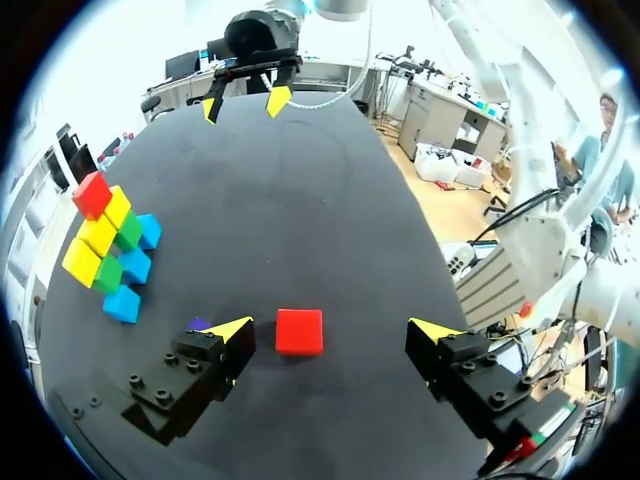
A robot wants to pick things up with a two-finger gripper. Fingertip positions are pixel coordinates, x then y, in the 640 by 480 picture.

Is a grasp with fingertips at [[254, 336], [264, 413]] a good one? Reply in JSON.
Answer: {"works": false, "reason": "misses"}

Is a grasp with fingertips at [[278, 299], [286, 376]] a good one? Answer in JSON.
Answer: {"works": true}

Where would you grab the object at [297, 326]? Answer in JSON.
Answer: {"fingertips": [[265, 334], [335, 336]]}

